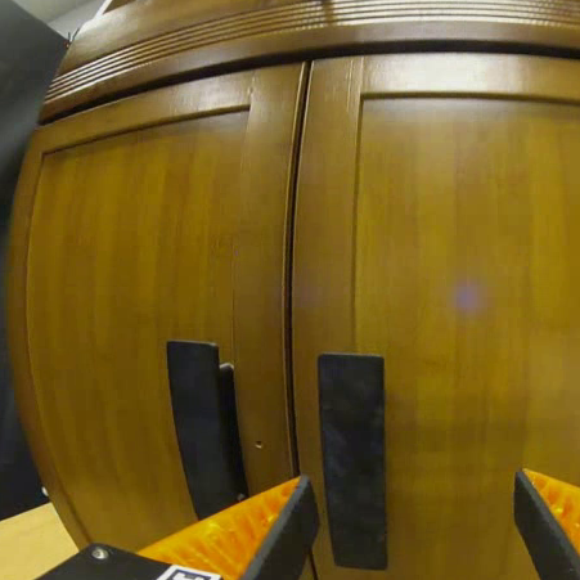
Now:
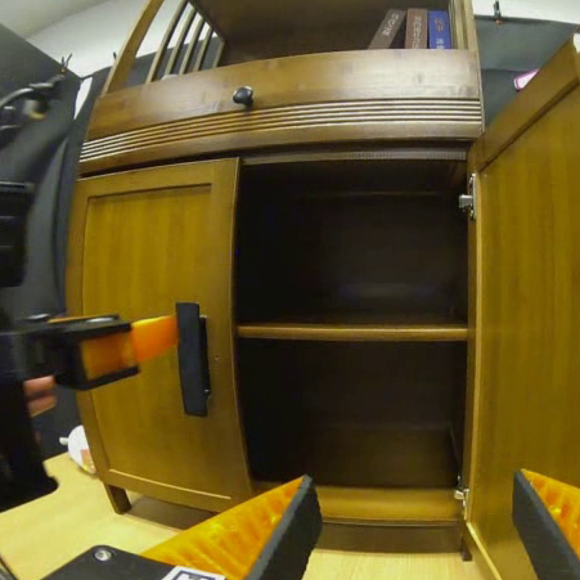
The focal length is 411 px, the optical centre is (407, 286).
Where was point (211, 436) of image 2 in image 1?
hidden
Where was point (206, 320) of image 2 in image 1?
[236, 370]
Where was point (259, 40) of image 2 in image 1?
out of view
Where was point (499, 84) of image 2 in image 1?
out of view
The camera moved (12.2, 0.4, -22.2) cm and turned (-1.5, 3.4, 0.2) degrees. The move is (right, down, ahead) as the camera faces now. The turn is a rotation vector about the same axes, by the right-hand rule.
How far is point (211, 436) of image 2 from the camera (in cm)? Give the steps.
In image 1: hidden, so can't triangulate
Estimated depth ~ 43.2 cm
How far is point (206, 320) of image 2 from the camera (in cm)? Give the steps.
In image 1: (236, 370)
Lens distortion: too large to triangulate
Estimated depth ~ 43.1 cm
